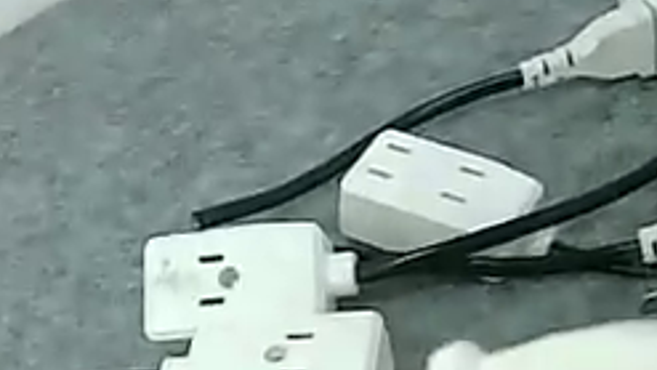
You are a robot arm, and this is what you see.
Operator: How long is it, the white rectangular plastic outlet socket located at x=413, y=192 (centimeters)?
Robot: about 4.3 cm
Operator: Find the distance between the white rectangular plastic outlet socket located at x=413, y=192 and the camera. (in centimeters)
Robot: about 31.5 cm
